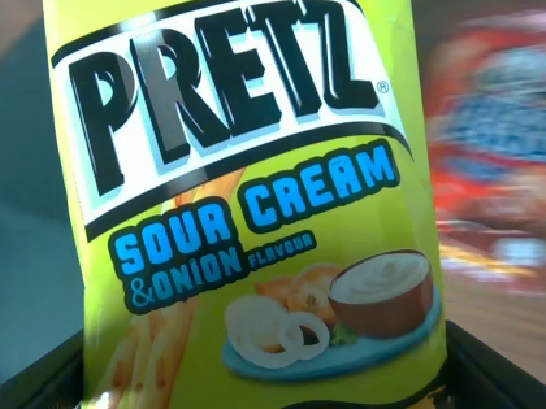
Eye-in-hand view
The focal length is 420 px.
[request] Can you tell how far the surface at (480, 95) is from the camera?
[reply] 25.1 cm.
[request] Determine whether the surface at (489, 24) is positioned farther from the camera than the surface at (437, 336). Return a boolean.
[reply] True
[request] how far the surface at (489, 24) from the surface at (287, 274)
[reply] 25.6 cm.
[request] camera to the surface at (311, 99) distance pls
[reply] 7.5 cm.
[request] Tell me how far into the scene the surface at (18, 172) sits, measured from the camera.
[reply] 24.3 cm.
